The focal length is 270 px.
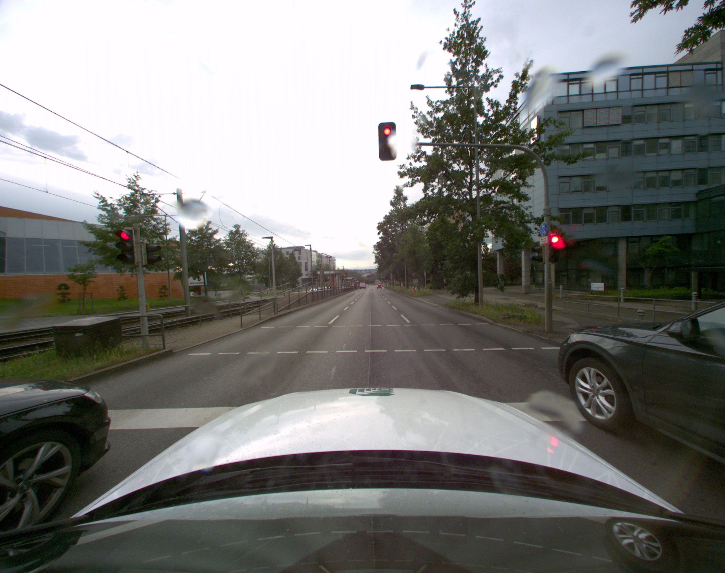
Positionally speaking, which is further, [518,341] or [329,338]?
[329,338]

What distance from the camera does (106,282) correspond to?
39.3 m

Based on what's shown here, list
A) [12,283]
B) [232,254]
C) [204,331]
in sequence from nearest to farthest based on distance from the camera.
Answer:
[204,331], [12,283], [232,254]

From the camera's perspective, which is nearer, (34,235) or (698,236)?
(698,236)

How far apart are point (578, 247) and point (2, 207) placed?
284 feet

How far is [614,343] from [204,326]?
12.3 meters

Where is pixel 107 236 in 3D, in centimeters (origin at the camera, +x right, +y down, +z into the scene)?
(-2678, -491, 2790)

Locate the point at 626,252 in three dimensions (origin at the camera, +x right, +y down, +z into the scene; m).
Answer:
(28.04, -3.46, 29.35)

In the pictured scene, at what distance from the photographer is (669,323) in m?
2.01

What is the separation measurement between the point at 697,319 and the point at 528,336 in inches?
241

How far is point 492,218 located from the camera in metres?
12.9

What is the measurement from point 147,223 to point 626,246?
5114 cm

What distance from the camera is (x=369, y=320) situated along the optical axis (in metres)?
12.2

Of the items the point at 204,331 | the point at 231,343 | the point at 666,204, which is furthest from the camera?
the point at 666,204

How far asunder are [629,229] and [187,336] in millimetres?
39959

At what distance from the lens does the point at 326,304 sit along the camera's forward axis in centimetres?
2274

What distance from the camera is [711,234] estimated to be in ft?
94.9

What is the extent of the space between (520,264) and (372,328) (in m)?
9.23

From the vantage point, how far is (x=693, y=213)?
94.2ft

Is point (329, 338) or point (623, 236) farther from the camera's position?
point (623, 236)

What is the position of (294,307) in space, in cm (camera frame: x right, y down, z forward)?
(-503, 153, 1866)

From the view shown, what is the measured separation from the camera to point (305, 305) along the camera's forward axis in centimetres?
1995

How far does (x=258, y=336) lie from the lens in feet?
28.5
